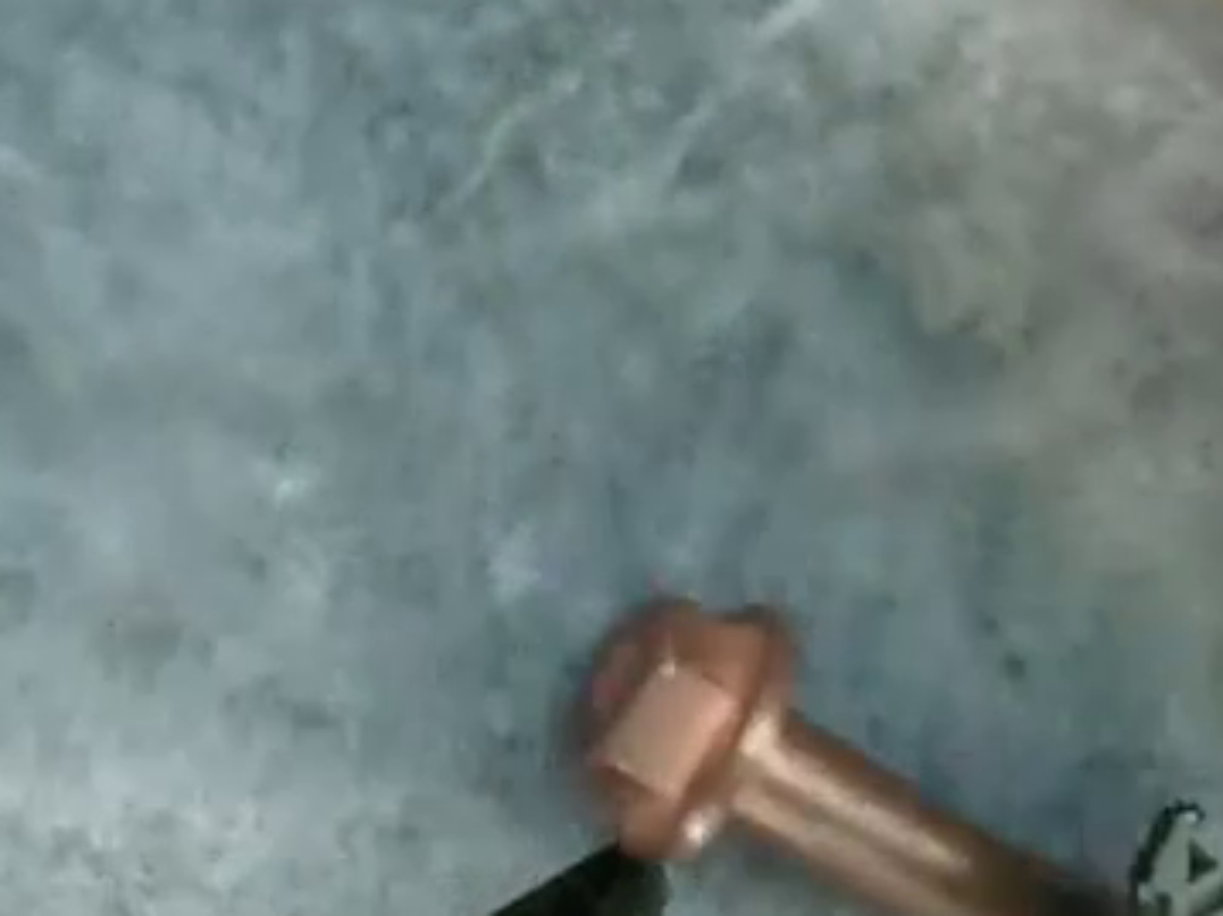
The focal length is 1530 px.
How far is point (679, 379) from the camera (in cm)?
12.3
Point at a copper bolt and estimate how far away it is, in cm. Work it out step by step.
Location: (689, 737)
Edge pixels: (589, 689), (1050, 865)
Size in pixels = √((1050 - 589)² + (865 - 689)²) = 493 px
True size ≈ 4.4 cm
Distance = focal length × true size / size in pixels = 1530 × 4.4 / 493 = 13.7 cm
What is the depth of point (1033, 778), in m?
0.135
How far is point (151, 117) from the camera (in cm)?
11.5
